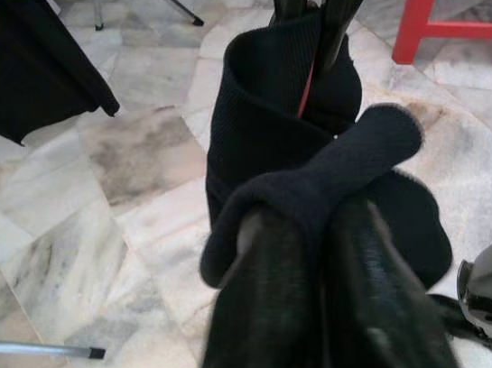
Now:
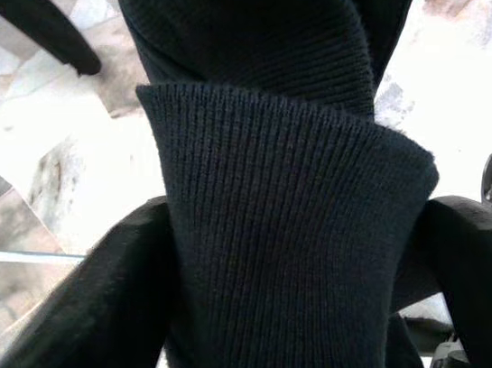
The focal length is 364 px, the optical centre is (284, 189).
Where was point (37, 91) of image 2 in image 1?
[42, 177]
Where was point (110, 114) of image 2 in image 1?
[109, 201]
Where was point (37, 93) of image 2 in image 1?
[41, 179]
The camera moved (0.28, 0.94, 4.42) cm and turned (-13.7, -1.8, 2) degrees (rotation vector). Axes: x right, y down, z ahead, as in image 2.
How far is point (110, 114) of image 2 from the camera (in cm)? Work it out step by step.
Match in image 1: (109, 201)
Lens distortion: small
With the camera's turn undone = (109, 201) rotated by (13.7, 1.8, -2) degrees = (119, 119)
Shift in x = 119 − 110 = 9 px, too small to triangulate
Depth ≈ 92.8 cm
